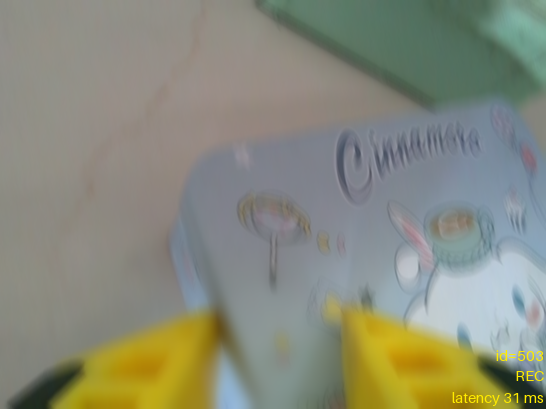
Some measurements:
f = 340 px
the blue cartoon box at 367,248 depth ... 11.0 cm
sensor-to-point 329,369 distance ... 9.0 cm
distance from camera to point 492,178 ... 14.8 cm
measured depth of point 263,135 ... 19.2 cm
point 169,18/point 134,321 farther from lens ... point 169,18
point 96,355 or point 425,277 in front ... point 96,355
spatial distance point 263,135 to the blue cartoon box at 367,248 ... 10.5 cm
